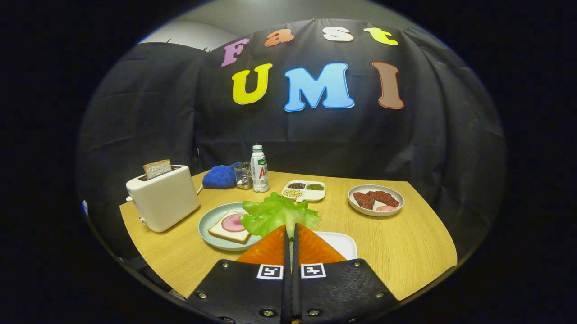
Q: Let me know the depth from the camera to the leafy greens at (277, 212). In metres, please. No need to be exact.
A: Somewhere near 0.17 m.
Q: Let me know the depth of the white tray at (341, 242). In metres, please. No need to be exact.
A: Somewhere near 0.28 m.
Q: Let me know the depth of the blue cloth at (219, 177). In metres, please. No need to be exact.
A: Somewhere near 0.60 m.
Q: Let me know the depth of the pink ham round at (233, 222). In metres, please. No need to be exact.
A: Somewhere near 0.33 m.
